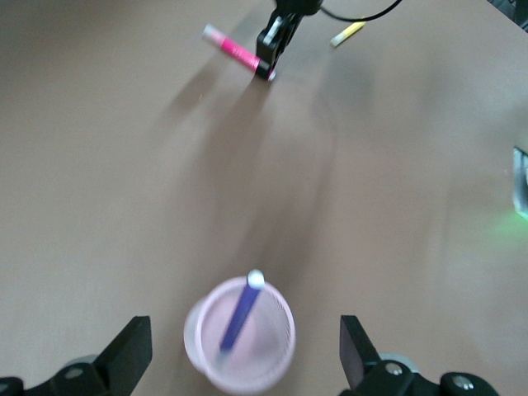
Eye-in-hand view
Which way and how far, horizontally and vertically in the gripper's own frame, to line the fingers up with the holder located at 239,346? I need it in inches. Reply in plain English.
The sideways and vertical offset from the gripper's axis to the holder located at 239,346 is 0.7 in to the left and 4.0 in down.
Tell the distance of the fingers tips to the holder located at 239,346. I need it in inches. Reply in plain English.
The distance separating the holder located at 239,346 from the fingertips is 7.3 in.
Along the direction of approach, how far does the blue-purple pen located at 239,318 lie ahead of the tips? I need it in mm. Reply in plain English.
The remaining forward travel before the fingers are even with the blue-purple pen located at 239,318 is 110 mm.
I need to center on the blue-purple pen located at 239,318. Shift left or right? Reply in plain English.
Relative to the gripper, the blue-purple pen located at 239,318 is on the left.
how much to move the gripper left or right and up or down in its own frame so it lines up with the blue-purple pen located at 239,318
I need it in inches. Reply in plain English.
The alignment correction needed for the blue-purple pen located at 239,318 in the gripper frame is 0.5 in to the left and 2.0 in down.
